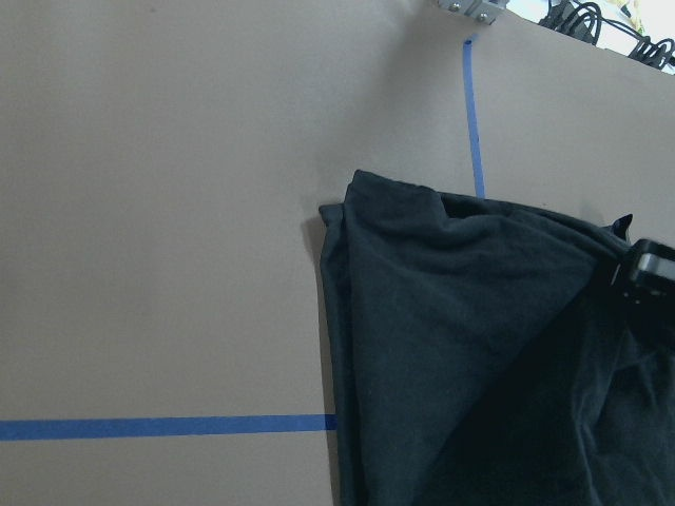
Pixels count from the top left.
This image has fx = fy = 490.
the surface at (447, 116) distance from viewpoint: 43.7 centimeters
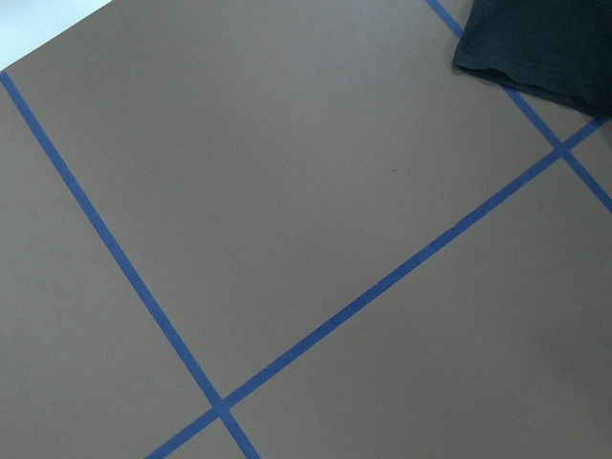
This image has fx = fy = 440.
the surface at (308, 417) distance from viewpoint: 39.2 centimeters
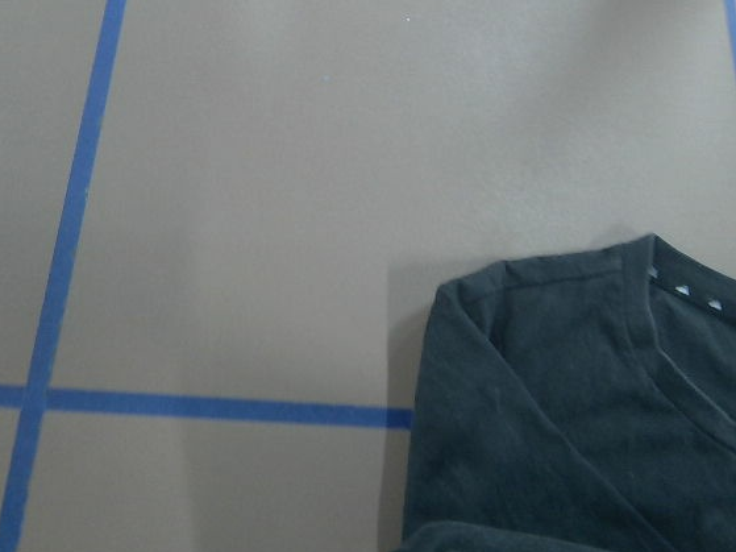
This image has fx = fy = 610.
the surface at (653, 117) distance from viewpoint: 38.0 centimeters
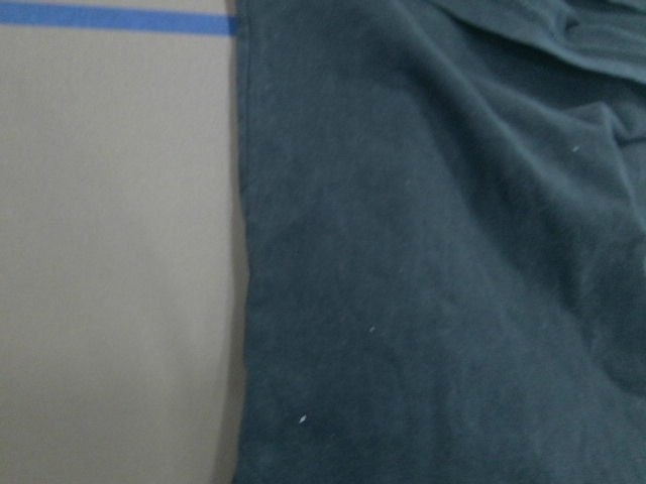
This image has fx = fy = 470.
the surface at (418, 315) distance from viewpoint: 19.3 centimeters
